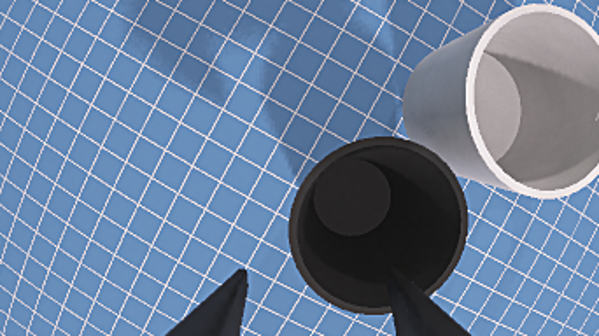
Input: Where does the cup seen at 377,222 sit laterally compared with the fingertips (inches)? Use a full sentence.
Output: Relative to the jaws, the side-to-side position of the cup seen at 377,222 is 1.2 inches to the right.
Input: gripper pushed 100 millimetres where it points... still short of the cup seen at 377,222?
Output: No
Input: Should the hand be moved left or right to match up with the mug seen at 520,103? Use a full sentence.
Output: The lateral correction needed for the mug seen at 520,103 is to the right.
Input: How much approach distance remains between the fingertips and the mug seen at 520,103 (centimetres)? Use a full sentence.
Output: Looking down the gripper's axis, the fingertips are behind the mug seen at 520,103 by 10.4 centimetres.
